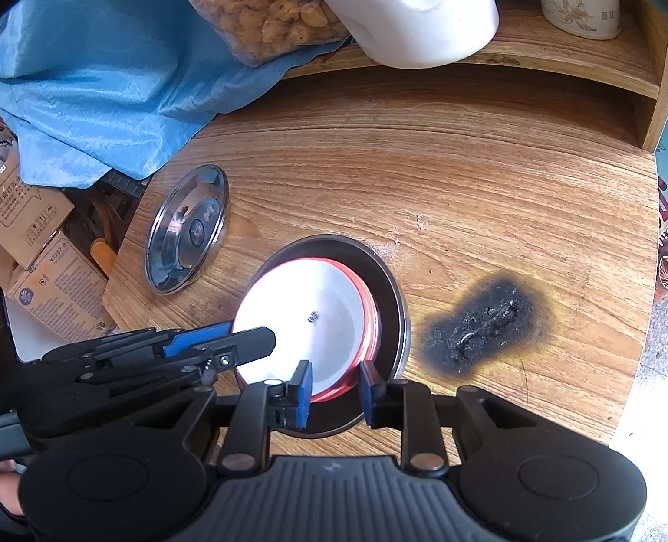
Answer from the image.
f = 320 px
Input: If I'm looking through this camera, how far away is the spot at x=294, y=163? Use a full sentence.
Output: The range from the camera to the spot at x=294, y=163 is 32.4cm.
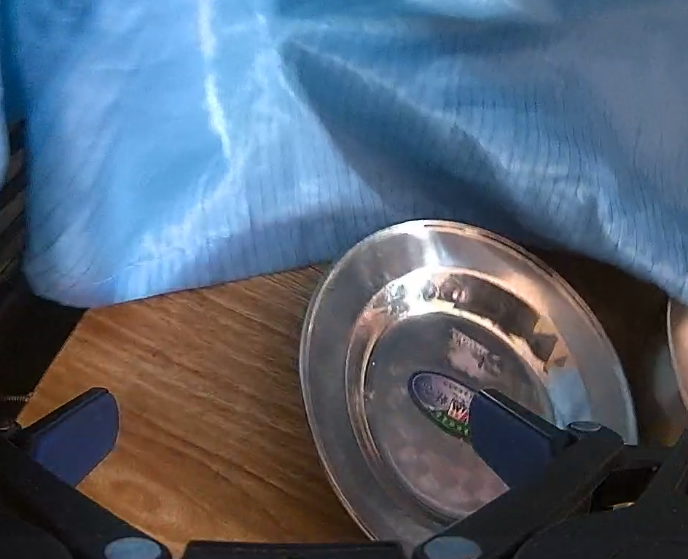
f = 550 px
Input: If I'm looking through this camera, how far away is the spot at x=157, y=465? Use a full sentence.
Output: The range from the camera to the spot at x=157, y=465 is 16.1cm.
